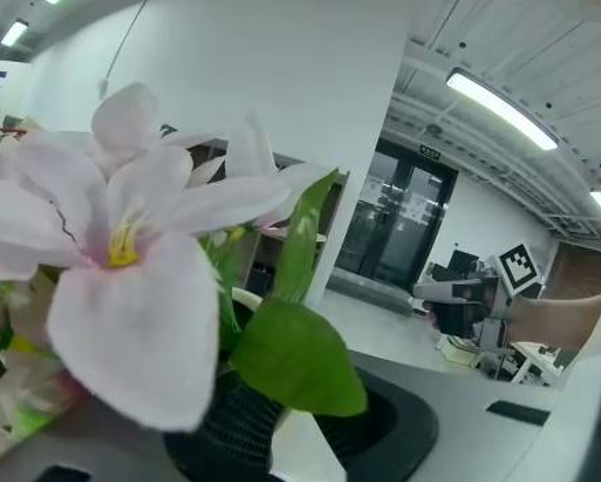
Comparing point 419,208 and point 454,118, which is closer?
point 454,118

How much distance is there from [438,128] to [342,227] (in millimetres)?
2449

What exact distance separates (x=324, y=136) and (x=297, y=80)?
1.076 feet

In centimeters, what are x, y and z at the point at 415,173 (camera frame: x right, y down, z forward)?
(196.2, -115.1, 321.9)

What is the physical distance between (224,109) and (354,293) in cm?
329.3

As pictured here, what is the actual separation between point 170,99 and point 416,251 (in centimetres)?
385.1

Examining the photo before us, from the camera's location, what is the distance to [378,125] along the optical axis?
0.845m

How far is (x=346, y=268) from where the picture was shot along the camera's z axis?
359.7 cm

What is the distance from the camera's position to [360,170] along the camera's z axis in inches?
34.70

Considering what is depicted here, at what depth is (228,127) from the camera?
3.035 ft

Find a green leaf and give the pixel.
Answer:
[295, 357]

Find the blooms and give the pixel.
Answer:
(115,261)

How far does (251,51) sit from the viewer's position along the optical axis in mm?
857

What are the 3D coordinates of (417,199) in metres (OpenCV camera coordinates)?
(2.019, -0.710, 3.280)

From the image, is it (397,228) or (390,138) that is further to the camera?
(397,228)

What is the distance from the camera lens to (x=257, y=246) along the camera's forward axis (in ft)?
2.772

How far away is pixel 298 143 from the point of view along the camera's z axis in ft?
2.936

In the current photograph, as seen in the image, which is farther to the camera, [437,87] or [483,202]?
[483,202]

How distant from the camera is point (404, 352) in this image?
82.58 inches
